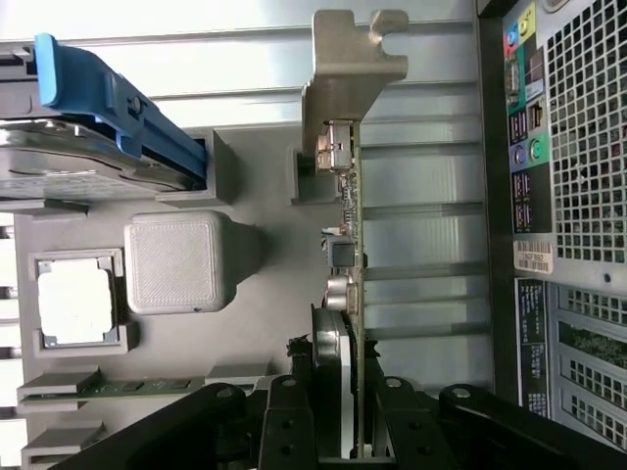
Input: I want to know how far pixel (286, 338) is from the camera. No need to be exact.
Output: 25 centimeters
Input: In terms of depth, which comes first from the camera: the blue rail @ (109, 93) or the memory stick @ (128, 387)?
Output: the blue rail
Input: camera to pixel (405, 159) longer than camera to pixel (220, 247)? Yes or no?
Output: yes
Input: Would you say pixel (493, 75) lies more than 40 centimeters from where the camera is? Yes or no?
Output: no
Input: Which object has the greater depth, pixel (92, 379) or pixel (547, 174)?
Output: pixel (92, 379)
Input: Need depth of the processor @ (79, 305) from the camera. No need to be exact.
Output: 23 centimeters
